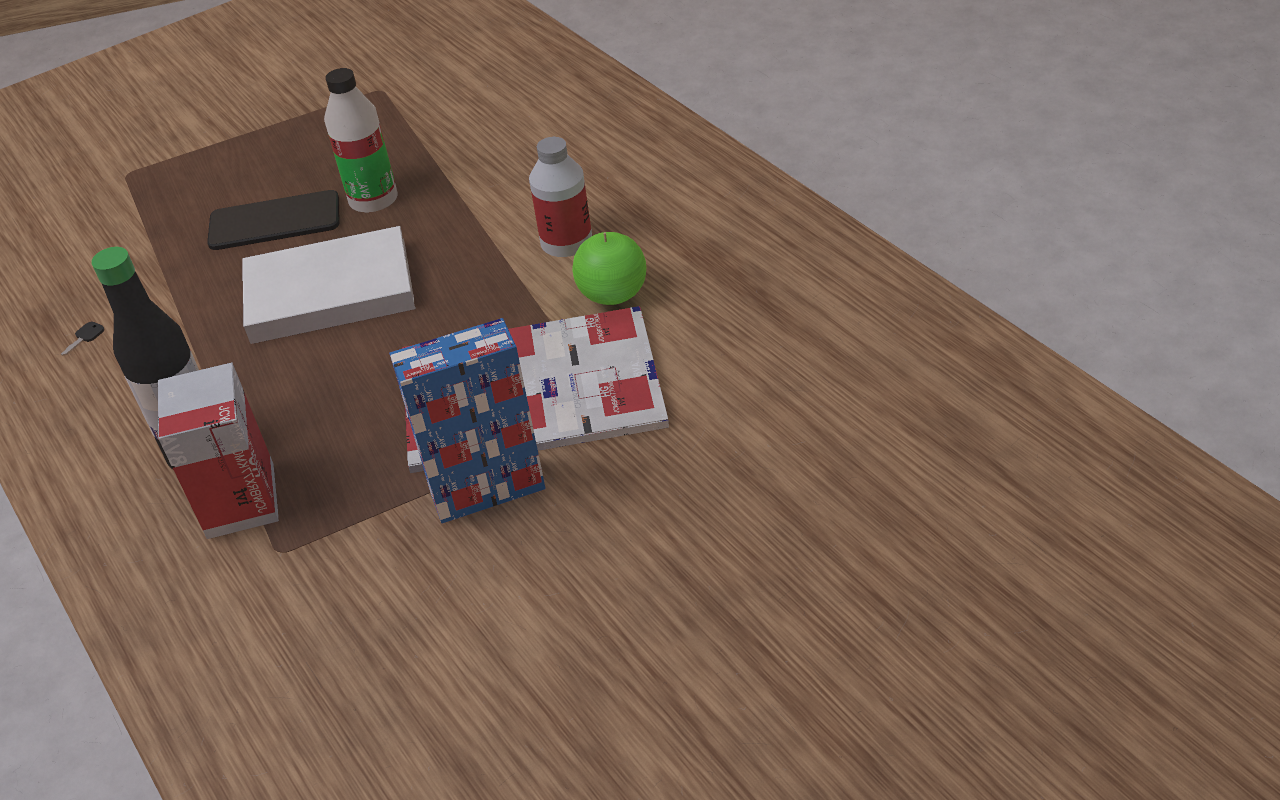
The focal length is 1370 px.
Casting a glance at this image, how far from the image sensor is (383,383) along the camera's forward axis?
52.48 inches

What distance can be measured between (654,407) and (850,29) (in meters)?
2.06

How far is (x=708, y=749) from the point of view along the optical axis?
3.330 feet

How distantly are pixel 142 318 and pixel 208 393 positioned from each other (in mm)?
87

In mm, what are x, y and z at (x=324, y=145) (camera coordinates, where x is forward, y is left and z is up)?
(1645, 380, 306)

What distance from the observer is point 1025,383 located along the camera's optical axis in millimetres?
1257

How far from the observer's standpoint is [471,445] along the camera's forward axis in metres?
1.15

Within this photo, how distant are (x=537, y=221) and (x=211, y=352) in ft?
1.18

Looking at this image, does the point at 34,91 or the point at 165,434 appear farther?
the point at 34,91

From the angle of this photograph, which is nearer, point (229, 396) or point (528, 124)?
point (229, 396)

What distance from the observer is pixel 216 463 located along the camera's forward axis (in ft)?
3.78

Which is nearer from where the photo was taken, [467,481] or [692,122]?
[467,481]

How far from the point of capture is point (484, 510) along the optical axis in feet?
3.95

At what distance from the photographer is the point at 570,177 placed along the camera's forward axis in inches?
54.86

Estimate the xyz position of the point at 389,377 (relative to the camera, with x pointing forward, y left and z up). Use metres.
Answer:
(1.338, 0.245, 0.022)

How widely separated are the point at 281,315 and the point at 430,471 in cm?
33.0

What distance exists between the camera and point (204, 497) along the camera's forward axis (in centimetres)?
117.3

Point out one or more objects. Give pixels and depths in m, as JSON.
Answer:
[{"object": "phone", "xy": [273, 219], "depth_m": 1.531}, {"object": "key", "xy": [85, 335], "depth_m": 1.423}]
